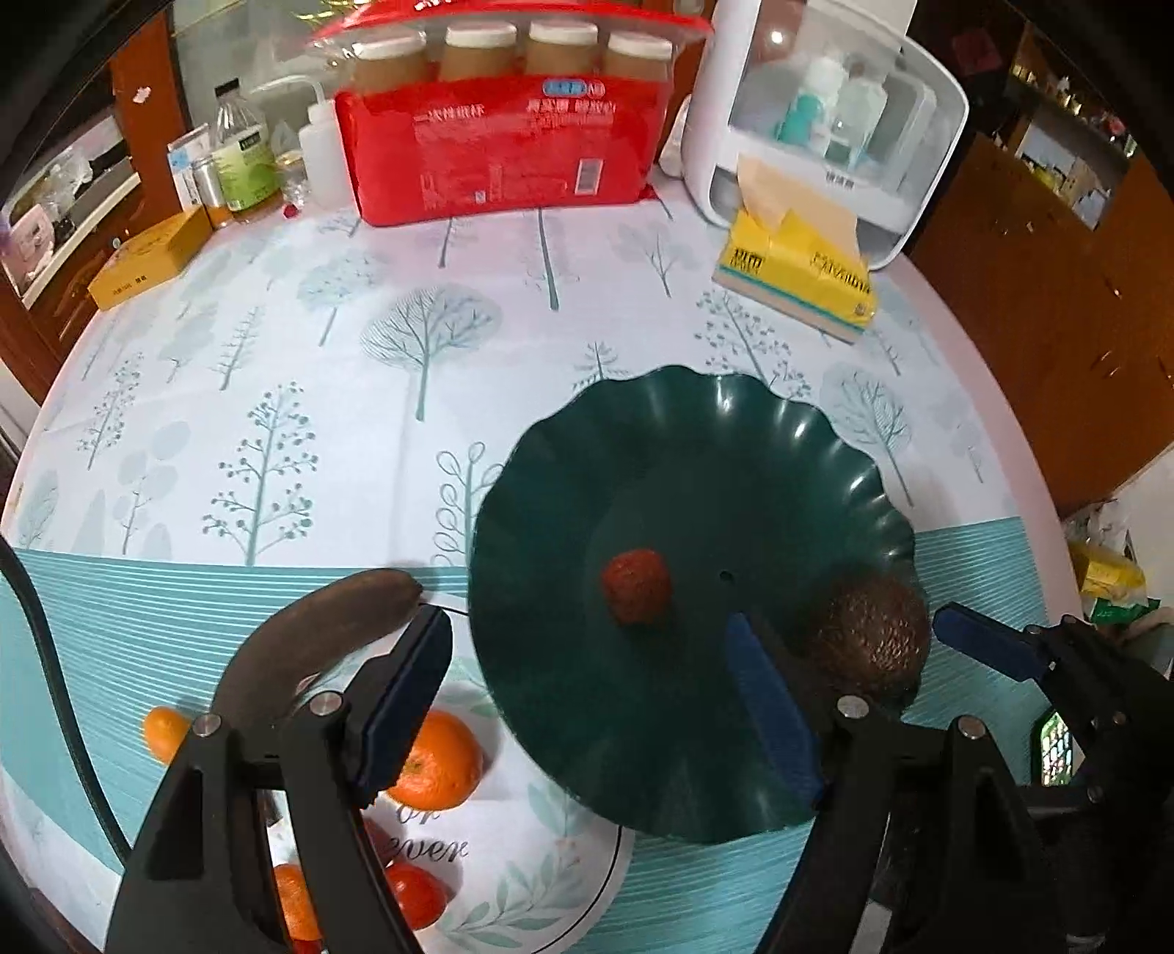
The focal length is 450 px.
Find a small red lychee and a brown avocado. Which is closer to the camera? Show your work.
Small red lychee: at (636, 586), depth ≈ 18.2 cm
Brown avocado: at (869, 638), depth ≈ 15.4 cm
Compare the depths: 15.4 < 18.2
Closer: brown avocado
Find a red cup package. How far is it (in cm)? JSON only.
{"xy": [497, 147], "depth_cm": 29.0}
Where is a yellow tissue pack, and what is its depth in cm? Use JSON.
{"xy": [801, 278], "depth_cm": 29.8}
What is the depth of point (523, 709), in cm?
16.3
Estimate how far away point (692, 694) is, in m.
0.188
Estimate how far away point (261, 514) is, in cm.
20.9
